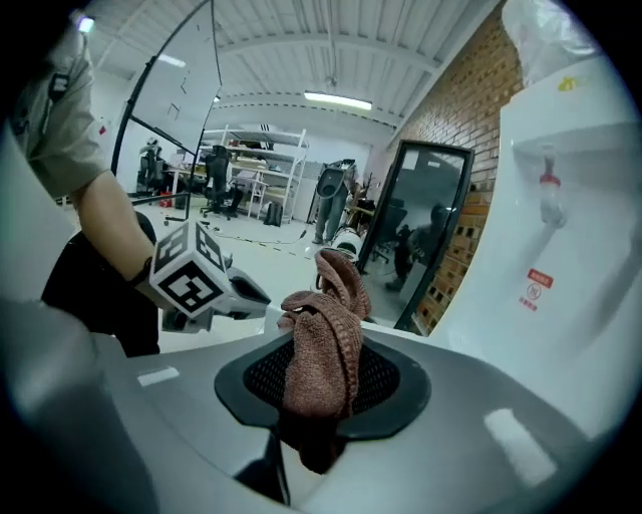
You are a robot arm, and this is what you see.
camera-to-pixel 459,223 distance: 639 millimetres
camera-to-pixel 281,155 distance: 2761 millimetres
camera-to-pixel 206,191 distance: 1882 millimetres
